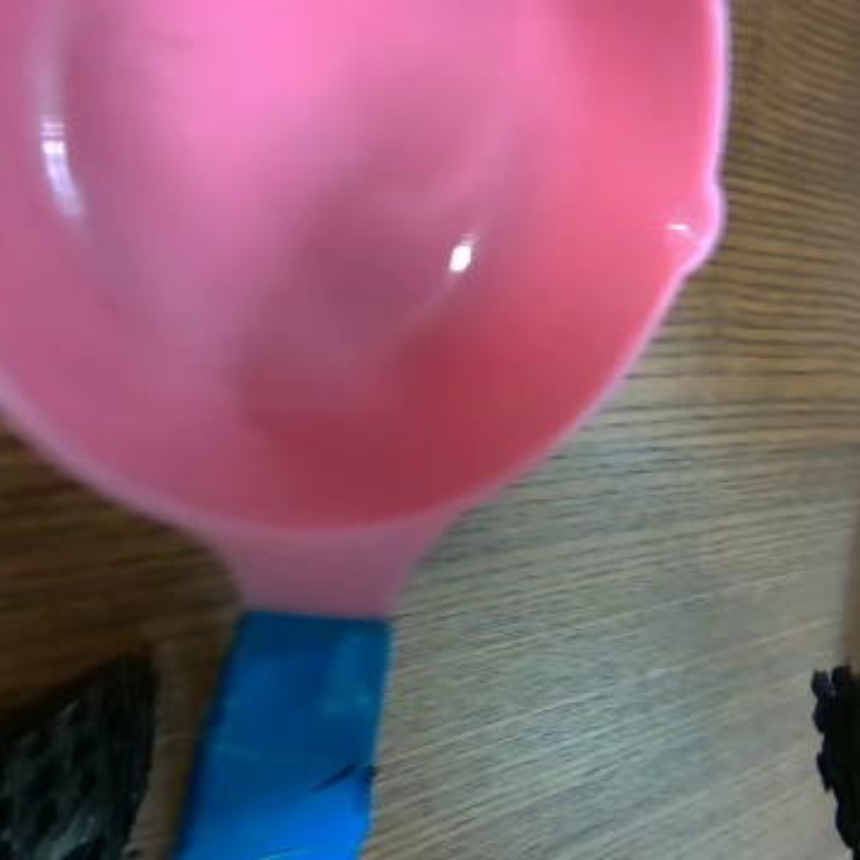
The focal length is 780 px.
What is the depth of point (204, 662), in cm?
10.2
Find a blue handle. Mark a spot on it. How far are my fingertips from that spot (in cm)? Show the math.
Where the fingertips would meet: pixel (494, 706), depth ≈ 9.5 cm
Blue handle: pixel (290, 732), depth ≈ 8.3 cm
Ahead = object depth - fingertip depth = 8.3 - 9.5 = -1.2 cm
Right of the fingertips ≈ -2.2 cm
Down from the fingertips ≈ -0.1 cm
Straight-line distance = √(ahead² + right² + down²) = √((-1.2)² + (-2.2)² + (-0.1)²) = 2.5 cm
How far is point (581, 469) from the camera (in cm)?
13.4
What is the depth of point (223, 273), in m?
0.090
